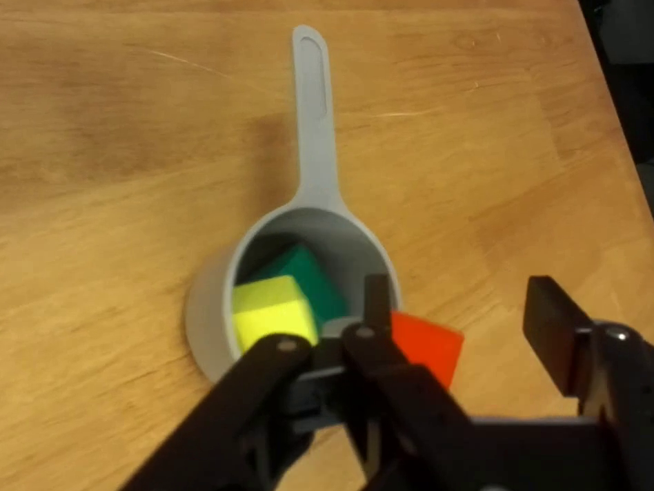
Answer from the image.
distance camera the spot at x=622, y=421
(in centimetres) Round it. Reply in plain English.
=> In camera coordinates, the spot at x=622, y=421 has a depth of 8 centimetres.
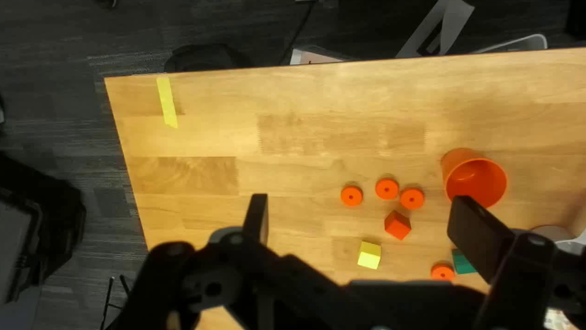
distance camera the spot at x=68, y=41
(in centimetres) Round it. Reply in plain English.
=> In camera coordinates, the spot at x=68, y=41 has a depth of 141 centimetres.
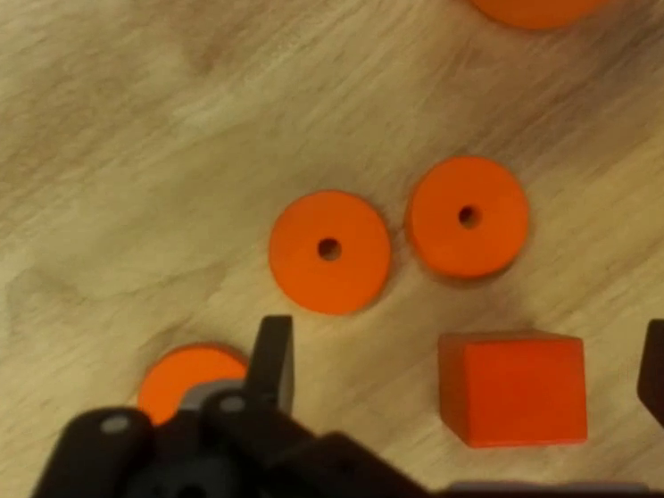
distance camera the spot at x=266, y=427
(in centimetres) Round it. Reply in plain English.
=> In camera coordinates, the spot at x=266, y=427 has a depth of 11 centimetres.
